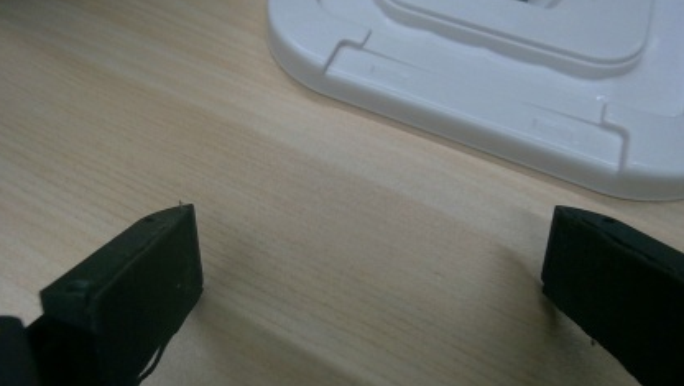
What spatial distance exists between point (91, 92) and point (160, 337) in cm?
10.6

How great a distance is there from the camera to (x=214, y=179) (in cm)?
11.4

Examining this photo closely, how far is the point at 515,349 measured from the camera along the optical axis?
0.093 m

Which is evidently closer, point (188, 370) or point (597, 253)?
point (597, 253)

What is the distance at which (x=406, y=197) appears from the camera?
0.111 m

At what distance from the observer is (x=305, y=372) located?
3.58 inches

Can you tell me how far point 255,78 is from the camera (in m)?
0.132

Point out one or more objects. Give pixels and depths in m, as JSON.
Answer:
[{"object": "lid", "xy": [485, 69], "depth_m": 0.123}]

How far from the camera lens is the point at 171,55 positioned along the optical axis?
0.137 m

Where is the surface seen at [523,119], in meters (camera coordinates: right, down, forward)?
(0.057, -0.023, 0.111)

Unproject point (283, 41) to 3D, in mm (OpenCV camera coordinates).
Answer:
(-20, -53, 124)

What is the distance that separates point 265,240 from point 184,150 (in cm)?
4.3

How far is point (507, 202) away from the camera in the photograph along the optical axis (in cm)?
11.0

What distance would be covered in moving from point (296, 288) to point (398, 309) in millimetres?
29

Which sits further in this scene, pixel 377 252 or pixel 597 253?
pixel 377 252

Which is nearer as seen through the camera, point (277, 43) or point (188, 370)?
point (188, 370)

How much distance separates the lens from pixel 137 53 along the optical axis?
0.450 feet

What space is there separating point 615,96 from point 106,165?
170 millimetres
